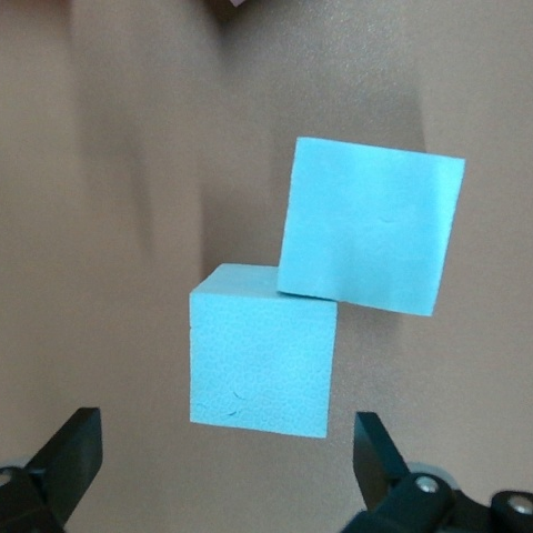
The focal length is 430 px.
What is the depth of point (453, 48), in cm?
19.4
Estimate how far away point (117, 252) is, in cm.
24.0
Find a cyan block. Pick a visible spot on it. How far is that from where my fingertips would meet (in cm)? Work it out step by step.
Where the fingertips would meet: pixel (228, 433), depth ≈ 16.4 cm
Cyan block: pixel (260, 341), depth ≈ 17.3 cm
Ahead = object depth − fingertip depth = 17.3 − 16.4 = 0.9 cm
Right of the fingertips ≈ 1.2 cm
Down from the fingertips ≈ -3.4 cm
Straight-line distance = √(ahead² + right² + down²) = √(0.9² + 1.2² + (-3.4)²) = 3.7 cm
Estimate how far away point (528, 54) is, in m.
0.191
